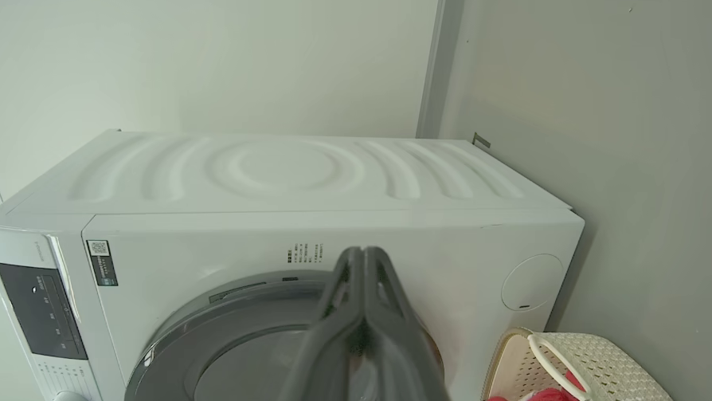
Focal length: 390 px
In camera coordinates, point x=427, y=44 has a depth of 830 mm.
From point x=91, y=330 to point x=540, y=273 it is 481 mm.
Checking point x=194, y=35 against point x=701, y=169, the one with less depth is point x=701, y=169.
